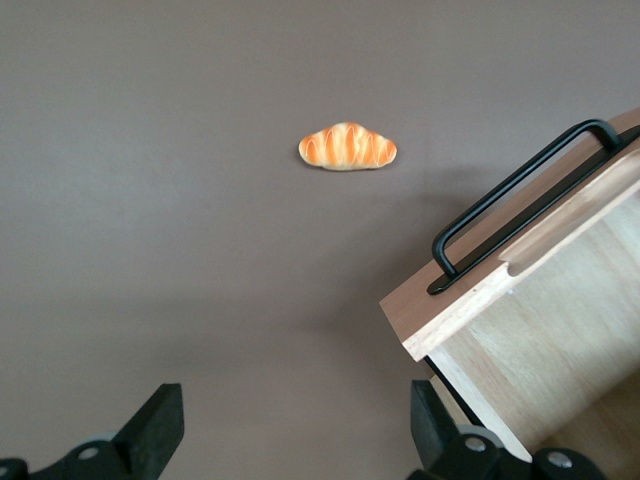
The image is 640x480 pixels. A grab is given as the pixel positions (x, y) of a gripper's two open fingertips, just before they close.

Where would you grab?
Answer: [[347, 178], [348, 118]]

